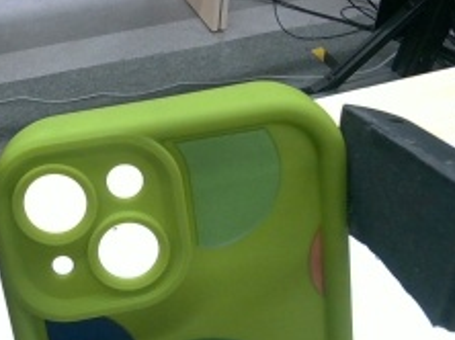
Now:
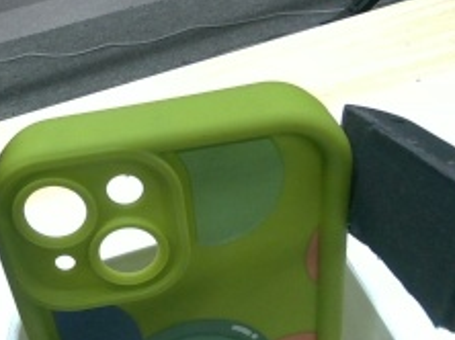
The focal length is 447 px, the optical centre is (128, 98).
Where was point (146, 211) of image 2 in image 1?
moved
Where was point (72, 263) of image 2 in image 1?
moved
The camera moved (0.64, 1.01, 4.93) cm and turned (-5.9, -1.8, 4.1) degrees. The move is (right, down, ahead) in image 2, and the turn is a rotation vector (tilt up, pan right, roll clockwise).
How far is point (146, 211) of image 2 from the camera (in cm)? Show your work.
In image 1: it moved, so can't triangulate
Depth by eye ≈ 9.0 cm
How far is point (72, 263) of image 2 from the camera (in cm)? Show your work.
In image 1: it moved, so can't triangulate
Depth by eye ≈ 9.3 cm
